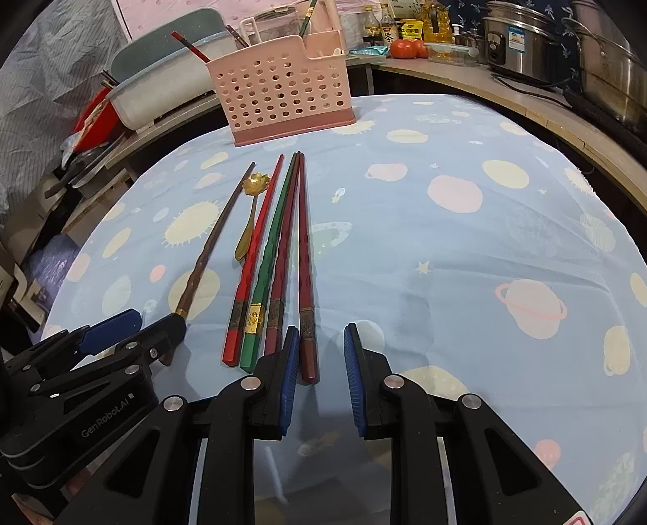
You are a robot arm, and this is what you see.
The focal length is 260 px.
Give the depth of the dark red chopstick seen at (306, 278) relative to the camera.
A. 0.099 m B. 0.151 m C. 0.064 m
B.
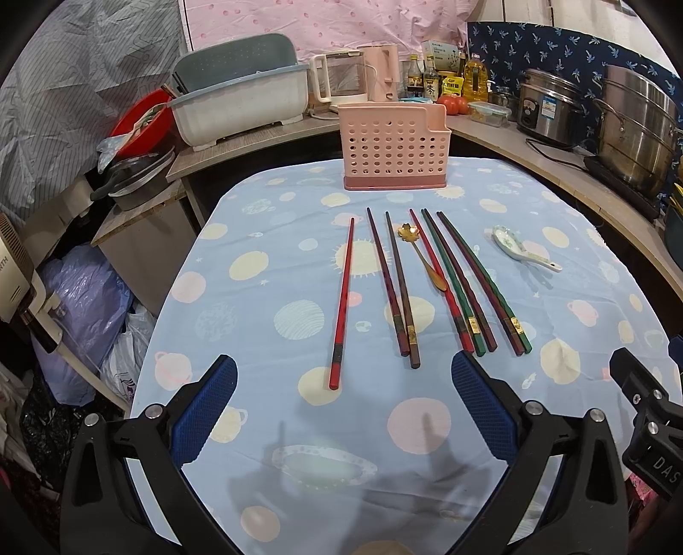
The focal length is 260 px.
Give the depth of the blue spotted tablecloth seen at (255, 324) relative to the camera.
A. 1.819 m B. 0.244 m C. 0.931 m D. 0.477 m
B.
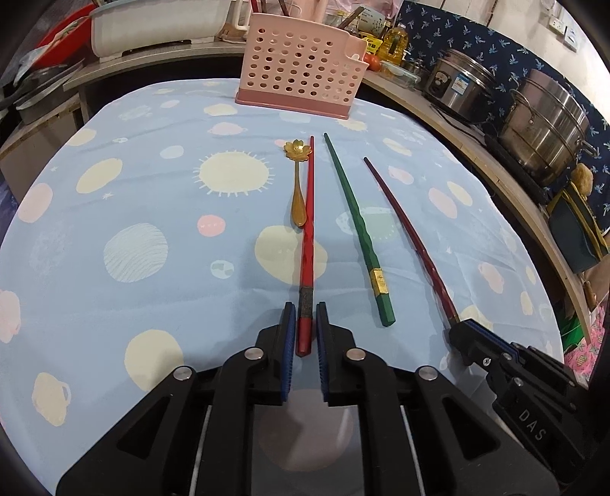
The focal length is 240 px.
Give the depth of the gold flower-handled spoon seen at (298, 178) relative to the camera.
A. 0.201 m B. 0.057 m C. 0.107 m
A.
